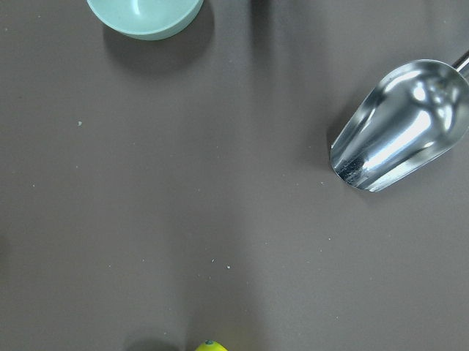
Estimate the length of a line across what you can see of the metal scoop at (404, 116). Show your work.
Physical size ≈ 9.9 cm
Endpoints: (382, 79), (431, 160)
Size in pixels = √((431 − 382)² + (160 − 79)²) = 95 px
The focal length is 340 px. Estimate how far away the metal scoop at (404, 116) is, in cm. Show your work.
Distance = focal length × physical size / size in pixels = 340 × 9.9 / 95 = 35.4 cm
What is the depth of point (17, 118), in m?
0.421
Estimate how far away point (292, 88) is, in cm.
39.3
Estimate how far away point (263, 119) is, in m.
0.395
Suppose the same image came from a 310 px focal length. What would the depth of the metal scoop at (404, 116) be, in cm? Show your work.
Distance = focal length × physical size / size in pixels = 310 × 9.9 / 95 = 32.3 cm
